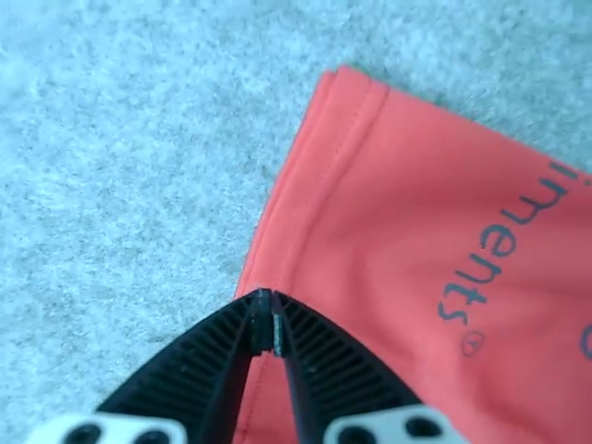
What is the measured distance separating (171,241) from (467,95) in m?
0.12

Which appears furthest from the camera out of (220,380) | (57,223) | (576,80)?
(57,223)

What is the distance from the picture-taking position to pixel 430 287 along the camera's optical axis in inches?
6.23

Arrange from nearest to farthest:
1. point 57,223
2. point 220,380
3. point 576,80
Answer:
point 220,380 → point 576,80 → point 57,223

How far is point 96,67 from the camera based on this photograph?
148 mm

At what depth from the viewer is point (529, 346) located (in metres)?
0.16

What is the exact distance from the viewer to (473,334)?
0.525 ft

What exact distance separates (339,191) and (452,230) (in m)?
0.04

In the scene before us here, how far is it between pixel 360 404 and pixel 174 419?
35 millimetres

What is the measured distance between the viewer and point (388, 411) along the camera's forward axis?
80 mm

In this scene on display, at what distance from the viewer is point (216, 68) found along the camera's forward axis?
147 millimetres

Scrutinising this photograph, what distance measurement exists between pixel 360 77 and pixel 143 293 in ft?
0.39

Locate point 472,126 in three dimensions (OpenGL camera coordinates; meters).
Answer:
(0.063, 0.031, -0.144)

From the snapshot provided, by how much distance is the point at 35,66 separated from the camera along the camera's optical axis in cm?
14.9

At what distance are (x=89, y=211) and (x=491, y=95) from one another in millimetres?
154

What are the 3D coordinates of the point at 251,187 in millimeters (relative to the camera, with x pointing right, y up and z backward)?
(-13, 12, -160)

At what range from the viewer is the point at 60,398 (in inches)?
7.62

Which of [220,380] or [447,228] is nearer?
[220,380]

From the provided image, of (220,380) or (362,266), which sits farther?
(362,266)

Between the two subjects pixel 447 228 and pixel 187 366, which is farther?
pixel 447 228

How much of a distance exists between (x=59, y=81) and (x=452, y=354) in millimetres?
176

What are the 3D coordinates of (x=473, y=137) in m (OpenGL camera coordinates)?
(0.064, 0.028, -0.144)

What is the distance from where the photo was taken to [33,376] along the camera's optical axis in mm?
190
